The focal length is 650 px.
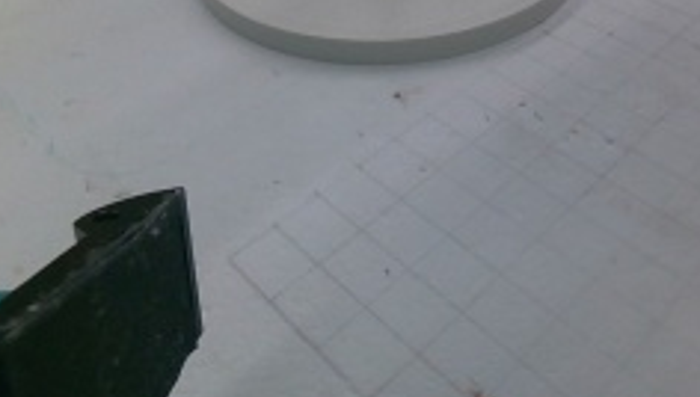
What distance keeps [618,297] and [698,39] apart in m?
0.153

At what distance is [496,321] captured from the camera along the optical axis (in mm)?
198

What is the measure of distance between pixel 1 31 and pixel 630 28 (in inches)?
11.88

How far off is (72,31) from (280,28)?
10.7cm

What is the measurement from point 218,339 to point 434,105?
0.126m

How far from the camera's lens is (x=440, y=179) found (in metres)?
0.239

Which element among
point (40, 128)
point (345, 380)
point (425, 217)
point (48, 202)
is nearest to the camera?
point (345, 380)

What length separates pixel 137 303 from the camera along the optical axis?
0.086 meters

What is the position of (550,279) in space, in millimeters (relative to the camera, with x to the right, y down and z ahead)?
(66, 27, 205)

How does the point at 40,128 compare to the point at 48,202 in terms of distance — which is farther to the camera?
the point at 40,128

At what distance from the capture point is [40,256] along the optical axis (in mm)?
236

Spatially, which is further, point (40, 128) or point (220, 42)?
point (220, 42)

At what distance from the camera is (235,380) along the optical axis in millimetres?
197

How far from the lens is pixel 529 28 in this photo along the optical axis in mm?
292

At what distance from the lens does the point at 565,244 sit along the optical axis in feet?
0.702

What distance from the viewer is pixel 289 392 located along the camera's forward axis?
192 mm

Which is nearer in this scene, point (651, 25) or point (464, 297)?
point (464, 297)

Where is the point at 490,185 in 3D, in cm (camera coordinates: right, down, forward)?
(5.3, -0.5, 23.5)

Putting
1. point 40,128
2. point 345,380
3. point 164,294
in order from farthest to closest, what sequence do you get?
point 40,128
point 345,380
point 164,294

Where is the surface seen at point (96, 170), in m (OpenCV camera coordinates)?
(-0.096, -0.011, 0.262)

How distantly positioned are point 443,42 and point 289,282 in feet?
0.428

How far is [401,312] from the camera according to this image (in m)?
0.204

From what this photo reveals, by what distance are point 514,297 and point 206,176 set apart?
12.4cm
